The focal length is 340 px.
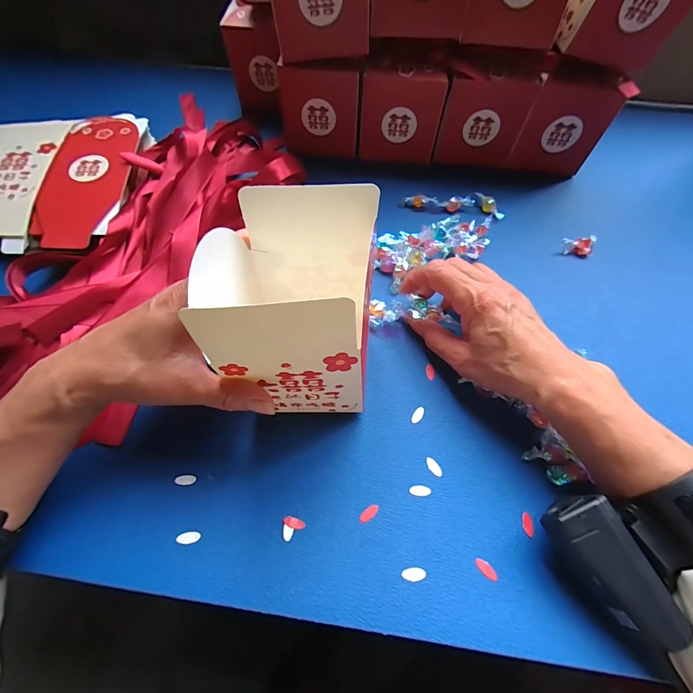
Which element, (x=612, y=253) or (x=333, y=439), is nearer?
(x=333, y=439)

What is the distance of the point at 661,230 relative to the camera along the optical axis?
353 millimetres

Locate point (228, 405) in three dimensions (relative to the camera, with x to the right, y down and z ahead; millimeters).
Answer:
(-67, 33, 192)

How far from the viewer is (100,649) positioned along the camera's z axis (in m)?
0.75

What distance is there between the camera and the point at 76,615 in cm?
72.2

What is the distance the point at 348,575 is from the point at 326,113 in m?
0.41

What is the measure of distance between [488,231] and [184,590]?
14.71 inches

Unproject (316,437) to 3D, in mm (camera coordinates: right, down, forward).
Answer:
(-22, 66, 245)

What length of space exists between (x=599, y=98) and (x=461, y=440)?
1.164ft

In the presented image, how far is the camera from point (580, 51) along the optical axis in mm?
302

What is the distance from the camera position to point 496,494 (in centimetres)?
22.7

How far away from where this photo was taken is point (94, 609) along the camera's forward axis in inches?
29.17

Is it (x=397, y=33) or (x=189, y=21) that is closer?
(x=397, y=33)

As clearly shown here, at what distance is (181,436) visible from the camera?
0.797 ft

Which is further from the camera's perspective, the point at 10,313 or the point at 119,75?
the point at 119,75

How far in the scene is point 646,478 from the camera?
7.11 inches

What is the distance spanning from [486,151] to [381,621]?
433mm

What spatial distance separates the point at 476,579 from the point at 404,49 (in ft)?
1.44

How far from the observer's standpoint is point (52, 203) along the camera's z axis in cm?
30.9

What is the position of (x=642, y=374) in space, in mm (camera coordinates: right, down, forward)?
(240, 23, 276)

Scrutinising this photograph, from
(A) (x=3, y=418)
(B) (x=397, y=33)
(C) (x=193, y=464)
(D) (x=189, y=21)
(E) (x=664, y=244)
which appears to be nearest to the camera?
(A) (x=3, y=418)

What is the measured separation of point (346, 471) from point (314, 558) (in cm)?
5.4

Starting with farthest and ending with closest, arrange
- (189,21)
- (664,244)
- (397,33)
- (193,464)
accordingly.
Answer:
(189,21)
(664,244)
(397,33)
(193,464)
